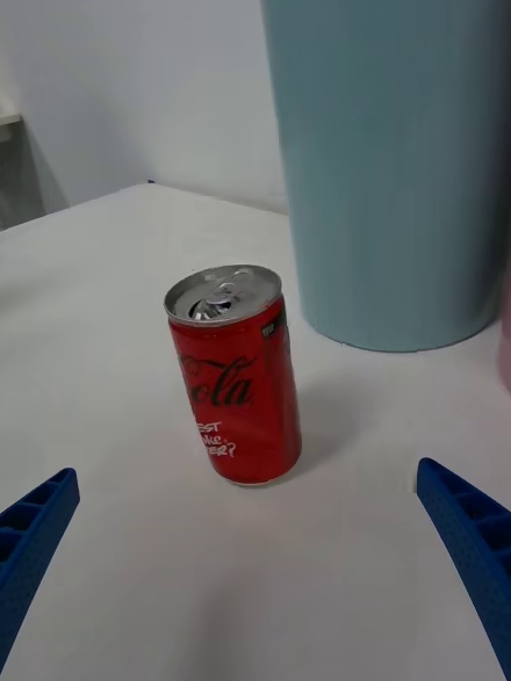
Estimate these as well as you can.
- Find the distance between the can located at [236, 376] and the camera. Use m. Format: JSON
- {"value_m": 0.193}
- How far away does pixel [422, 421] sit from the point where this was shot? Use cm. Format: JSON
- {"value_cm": 25.6}
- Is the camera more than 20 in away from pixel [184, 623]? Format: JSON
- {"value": false}
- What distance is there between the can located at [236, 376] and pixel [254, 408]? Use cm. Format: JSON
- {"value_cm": 2.1}
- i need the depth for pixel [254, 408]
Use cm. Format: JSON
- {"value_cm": 20.5}
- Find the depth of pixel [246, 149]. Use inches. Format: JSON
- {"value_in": 23.5}
